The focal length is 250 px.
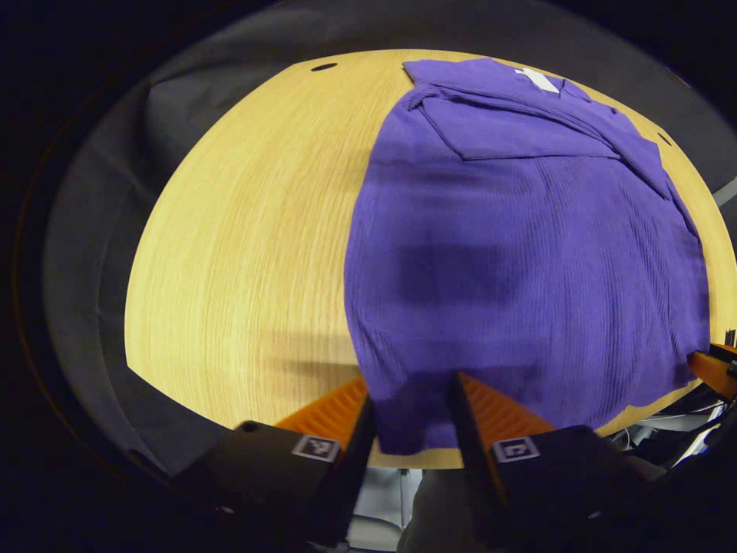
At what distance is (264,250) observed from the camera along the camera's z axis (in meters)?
0.193

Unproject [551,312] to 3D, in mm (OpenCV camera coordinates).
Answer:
(121, 27, 129)

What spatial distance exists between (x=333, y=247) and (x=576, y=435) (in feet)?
0.627

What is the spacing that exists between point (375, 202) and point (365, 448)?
0.595ft

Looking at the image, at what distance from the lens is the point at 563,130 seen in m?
0.163

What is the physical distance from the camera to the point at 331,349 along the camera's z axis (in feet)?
0.521

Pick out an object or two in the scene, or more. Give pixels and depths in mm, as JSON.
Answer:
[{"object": "wooden table", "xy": [245, 253], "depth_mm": 197}, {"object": "purple garment", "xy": [521, 261], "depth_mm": 143}]

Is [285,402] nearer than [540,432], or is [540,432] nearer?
[540,432]

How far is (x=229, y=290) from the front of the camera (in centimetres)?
19.0

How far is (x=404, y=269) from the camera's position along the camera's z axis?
15.9 centimetres

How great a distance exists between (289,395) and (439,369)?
11.1 centimetres

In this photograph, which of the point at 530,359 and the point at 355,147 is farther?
the point at 355,147

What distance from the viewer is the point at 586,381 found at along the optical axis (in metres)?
0.104

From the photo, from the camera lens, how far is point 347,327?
0.161m

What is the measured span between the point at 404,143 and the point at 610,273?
0.716ft

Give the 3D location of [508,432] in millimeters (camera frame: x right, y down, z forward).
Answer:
(55, 75, 71)

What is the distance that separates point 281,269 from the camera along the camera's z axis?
0.184 meters

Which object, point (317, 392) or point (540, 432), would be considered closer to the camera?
point (540, 432)
